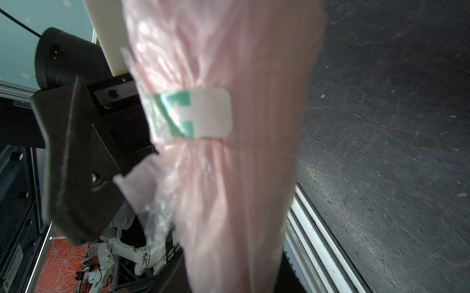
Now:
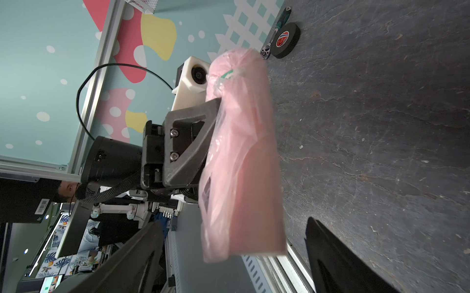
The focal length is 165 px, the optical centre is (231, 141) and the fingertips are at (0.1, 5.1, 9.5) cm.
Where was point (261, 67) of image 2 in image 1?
out of view
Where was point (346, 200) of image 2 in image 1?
[358, 148]
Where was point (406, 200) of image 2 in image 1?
[420, 151]
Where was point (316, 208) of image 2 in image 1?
[328, 154]
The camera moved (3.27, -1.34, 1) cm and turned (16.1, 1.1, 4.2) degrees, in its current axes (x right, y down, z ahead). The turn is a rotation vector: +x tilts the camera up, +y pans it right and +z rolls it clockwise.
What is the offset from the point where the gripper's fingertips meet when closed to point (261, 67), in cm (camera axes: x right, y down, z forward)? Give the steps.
In image 1: out of view, so can't triangulate
Depth ≈ 10.9 cm
Right of the camera ≈ 2.0 cm
Down from the camera ≈ -4.6 cm
Offset = (right, down, depth) − fingertips = (2.0, -4.6, 10.9) − (0.1, 5.1, 9.5) = (1.9, -9.7, 1.4) cm
Between the fingers? no
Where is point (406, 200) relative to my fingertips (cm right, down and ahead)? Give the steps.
In image 1: (420, 151)
Lens distortion: small
Without the rotation = (420, 151) rotated by (-16.1, -1.1, -4.2) degrees = (423, 184)
Shift in x = 423 − 406 = 17 px
Pixels from centre = 423 − 231 = 192 px
Depth = (focal length × move right − pixels from centre × move ahead) ÷ shift = (165 × 3.27 − 192 × 1) ÷ 17 = (539.55 − 192) ÷ 17 = 347.55 ÷ 17 = 20.4 cm
Right of the camera ≈ 21.8 cm
Down from the camera ≈ 6.8 cm
Offset = (right, down, depth) − fingertips = (21.8, 6.8, 20.4) − (0.1, 5.1, 9.5) = (21.7, 1.7, 10.9) cm
Between the fingers? no
